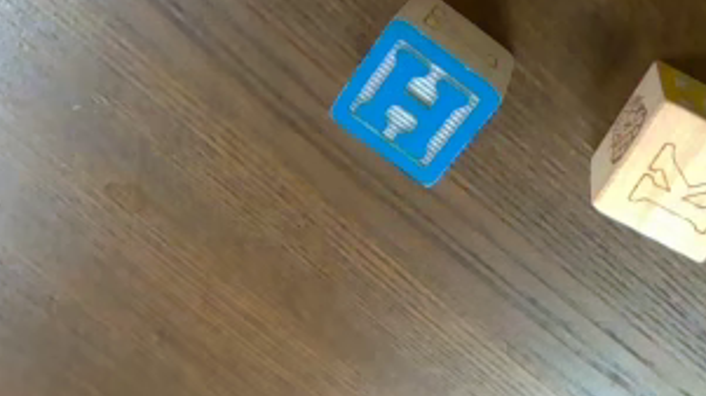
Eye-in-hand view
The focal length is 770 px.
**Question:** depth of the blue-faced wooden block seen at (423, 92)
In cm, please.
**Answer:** That's 16.8 centimetres.

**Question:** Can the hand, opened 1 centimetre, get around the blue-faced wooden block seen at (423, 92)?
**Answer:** no

